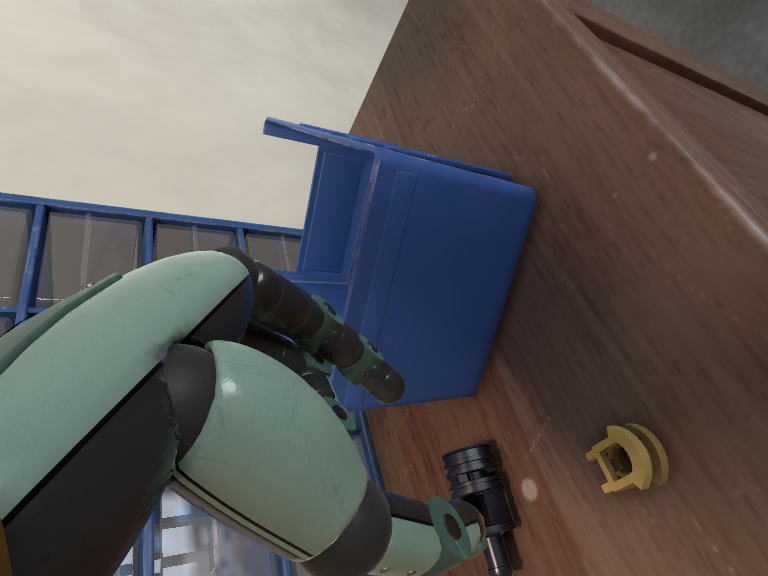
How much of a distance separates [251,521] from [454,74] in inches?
11.33

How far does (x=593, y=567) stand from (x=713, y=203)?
14.7 cm

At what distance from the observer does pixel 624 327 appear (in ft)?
0.641

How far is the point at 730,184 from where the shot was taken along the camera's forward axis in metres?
0.176

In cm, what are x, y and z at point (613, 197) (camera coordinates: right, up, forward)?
(9.3, 3.7, 20.3)

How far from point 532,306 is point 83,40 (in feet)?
2.796

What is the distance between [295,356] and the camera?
5.69 inches

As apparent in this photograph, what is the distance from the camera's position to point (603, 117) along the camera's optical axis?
0.209 m

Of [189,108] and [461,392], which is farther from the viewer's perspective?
[189,108]

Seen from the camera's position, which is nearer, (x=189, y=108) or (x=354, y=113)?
(x=189, y=108)

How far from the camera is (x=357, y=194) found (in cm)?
38.2

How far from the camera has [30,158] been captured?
1.941 ft

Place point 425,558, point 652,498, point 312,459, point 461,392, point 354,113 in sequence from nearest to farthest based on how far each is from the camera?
point 312,459, point 425,558, point 652,498, point 461,392, point 354,113

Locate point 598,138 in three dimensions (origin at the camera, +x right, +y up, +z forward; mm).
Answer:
(90, 63, 211)

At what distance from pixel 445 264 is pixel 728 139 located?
235 mm

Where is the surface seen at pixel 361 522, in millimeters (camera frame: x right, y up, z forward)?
(-4, -40, 86)

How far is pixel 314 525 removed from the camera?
0.080 m

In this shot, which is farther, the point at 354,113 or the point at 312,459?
the point at 354,113

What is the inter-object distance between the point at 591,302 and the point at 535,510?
0.326 ft

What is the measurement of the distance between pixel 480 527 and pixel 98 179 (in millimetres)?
647

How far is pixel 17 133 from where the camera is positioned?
60.6cm

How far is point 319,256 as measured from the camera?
0.386 meters

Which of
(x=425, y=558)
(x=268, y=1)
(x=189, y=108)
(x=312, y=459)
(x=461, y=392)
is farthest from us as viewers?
(x=268, y=1)
